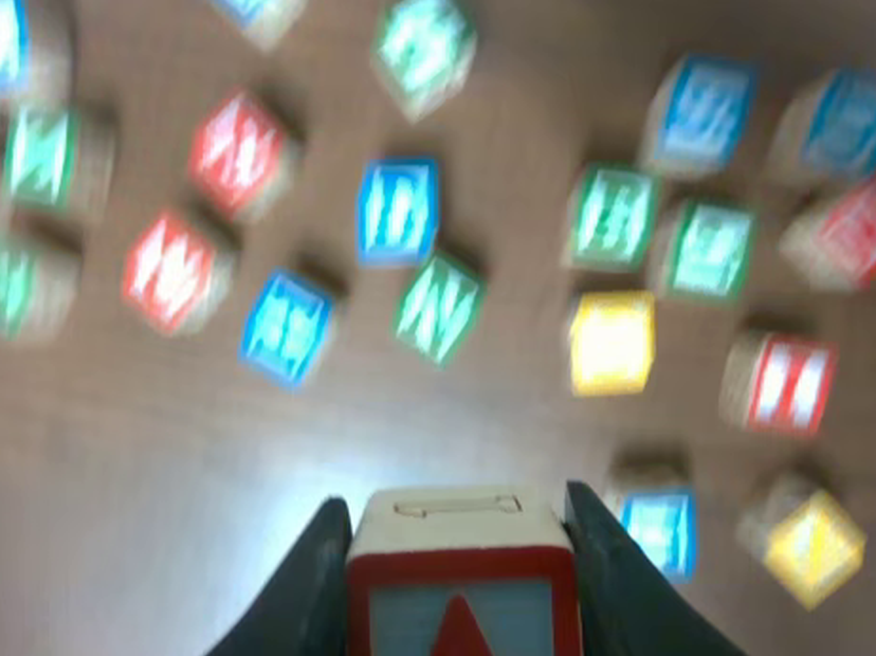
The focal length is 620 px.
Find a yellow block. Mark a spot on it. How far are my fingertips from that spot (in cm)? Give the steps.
Where the fingertips would meet: pixel (438, 541), depth ≈ 9.5 cm
Yellow block: pixel (611, 325), depth ≈ 25.3 cm
Forward = object depth - fingertip depth = 25.3 - 9.5 = 15.8 cm
Right of the fingertips ≈ 7.1 cm
Down from the fingertips ≈ -3.1 cm
Straight-line distance = √(forward² + right² + down²) = √(15.8² + 7.1² + (-3.1)²) = 17.6 cm
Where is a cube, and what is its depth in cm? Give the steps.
Location: (397, 198)
Edges: (359, 211), (438, 211)
Span in pixels = 438 - 359 = 79 px
Actual span ≈ 3.3 cm
Distance = focal length × actual span / span in pixels = 620 × 3.3 / 79 = 25.9 cm
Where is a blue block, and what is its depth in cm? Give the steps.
Location: (287, 325)
Edges: (264, 372), (311, 285)
Span in pixels = √((311 - 264)² + (372 - 285)²) = 99 px
Actual span ≈ 4.2 cm
Distance = focal length × actual span / span in pixels = 620 × 4.2 / 99 = 26.3 cm
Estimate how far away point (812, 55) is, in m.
0.273
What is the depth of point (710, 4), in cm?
27.3
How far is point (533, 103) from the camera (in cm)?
27.9
